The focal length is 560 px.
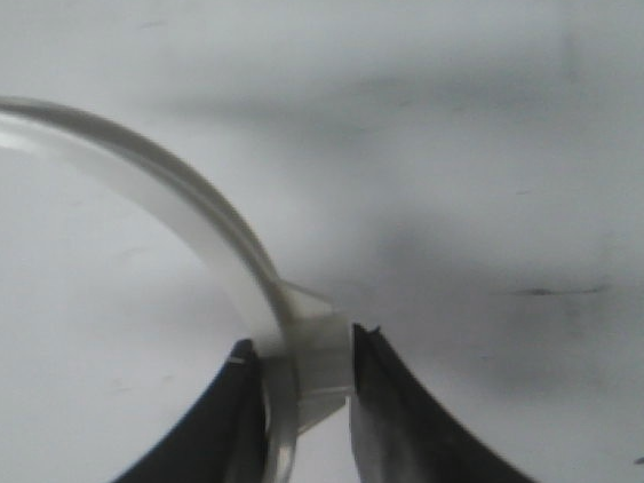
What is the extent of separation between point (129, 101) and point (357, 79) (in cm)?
8.3

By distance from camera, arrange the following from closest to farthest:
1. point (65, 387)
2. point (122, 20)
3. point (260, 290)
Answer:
point (260, 290)
point (122, 20)
point (65, 387)

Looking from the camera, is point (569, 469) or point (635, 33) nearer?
point (635, 33)

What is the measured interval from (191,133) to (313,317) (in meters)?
0.117

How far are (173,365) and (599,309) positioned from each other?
0.543ft

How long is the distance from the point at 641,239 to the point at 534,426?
83 millimetres

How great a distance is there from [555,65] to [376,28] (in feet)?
0.214

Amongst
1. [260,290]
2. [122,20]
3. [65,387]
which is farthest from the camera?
[65,387]

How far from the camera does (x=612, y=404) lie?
0.750ft

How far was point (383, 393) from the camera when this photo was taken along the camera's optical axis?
0.093 meters

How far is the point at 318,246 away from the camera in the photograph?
0.214m

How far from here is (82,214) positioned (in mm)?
208

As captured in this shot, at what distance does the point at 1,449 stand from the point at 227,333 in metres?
0.103

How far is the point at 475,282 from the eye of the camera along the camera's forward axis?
0.716 ft

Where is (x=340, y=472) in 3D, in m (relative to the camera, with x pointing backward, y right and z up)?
(-0.231, 0.007, -0.093)

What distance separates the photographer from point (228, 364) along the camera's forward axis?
100 mm

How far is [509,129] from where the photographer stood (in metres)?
0.208

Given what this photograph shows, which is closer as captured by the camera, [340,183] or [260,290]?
[260,290]

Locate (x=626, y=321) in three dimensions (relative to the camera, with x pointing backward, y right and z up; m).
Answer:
(-0.223, 0.116, -0.030)

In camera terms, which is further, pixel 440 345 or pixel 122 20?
pixel 440 345

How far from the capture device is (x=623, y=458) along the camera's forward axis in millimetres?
233

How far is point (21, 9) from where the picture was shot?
19.4 cm

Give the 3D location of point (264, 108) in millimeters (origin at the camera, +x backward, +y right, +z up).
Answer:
(-204, -21, 49)
